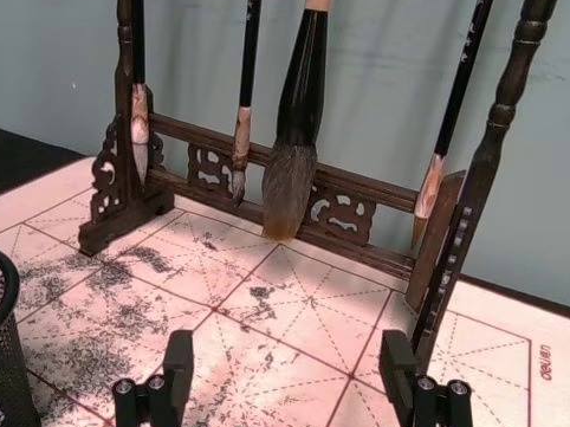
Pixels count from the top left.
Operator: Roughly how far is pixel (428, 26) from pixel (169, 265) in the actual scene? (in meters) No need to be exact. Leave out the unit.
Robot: 0.26
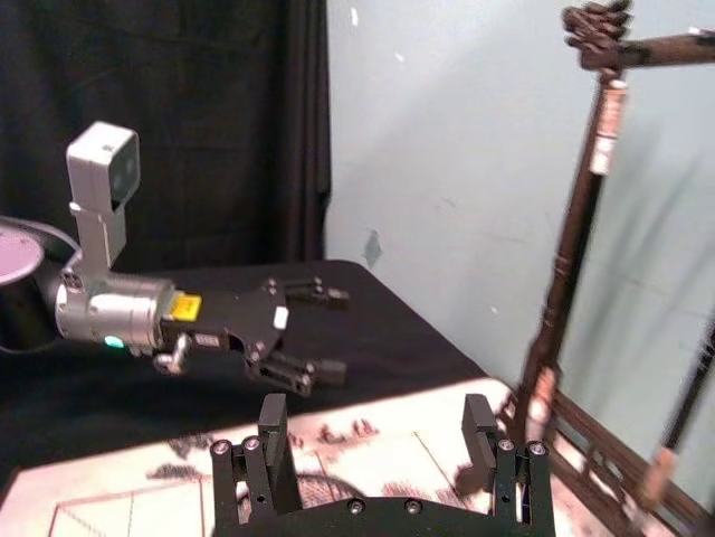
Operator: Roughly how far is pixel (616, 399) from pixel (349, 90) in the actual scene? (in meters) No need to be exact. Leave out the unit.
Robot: 0.68
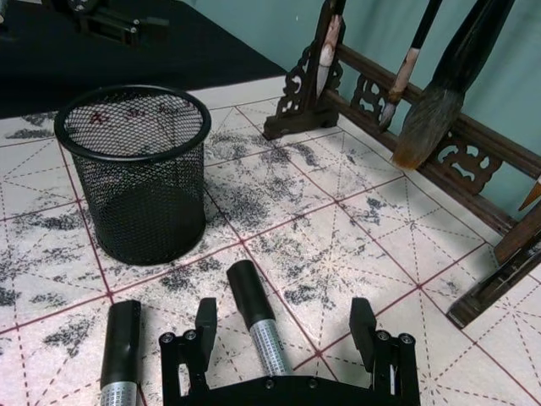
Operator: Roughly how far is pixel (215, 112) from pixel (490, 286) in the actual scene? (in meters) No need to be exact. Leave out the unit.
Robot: 0.33
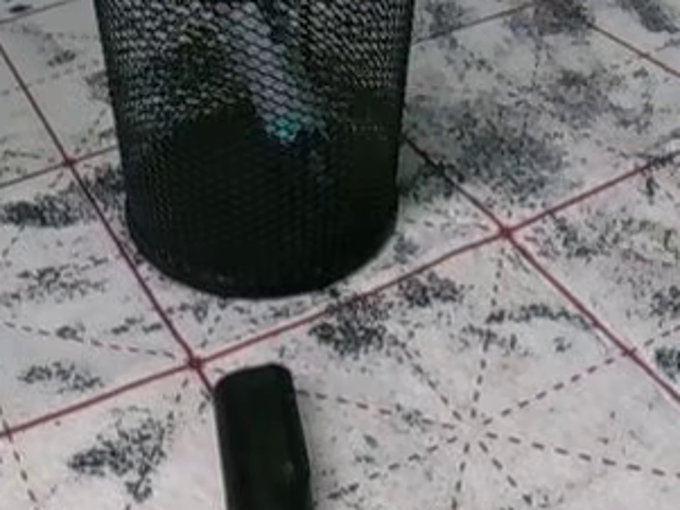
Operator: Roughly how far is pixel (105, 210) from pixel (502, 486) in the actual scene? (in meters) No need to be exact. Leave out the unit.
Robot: 0.14
